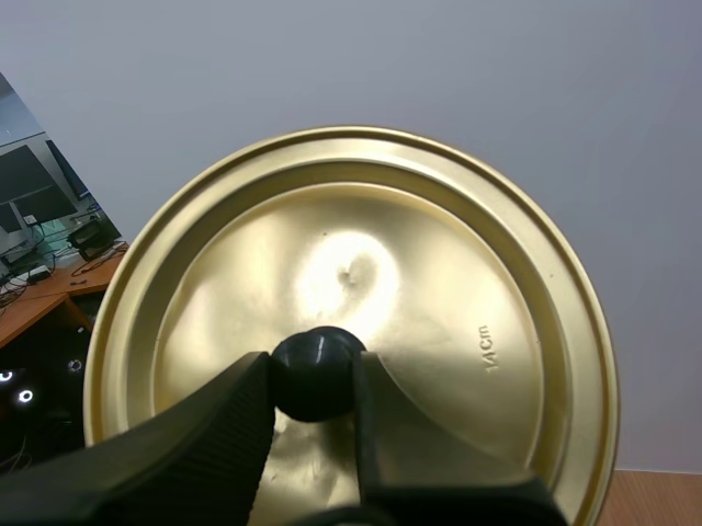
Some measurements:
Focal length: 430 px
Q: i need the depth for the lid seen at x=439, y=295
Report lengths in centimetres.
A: Roughly 14.1 cm.
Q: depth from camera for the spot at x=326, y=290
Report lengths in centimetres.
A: Estimated at 14.6 cm.
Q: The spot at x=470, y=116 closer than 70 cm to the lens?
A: yes
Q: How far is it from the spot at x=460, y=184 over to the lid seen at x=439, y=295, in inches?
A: Roughly 1.5 in.
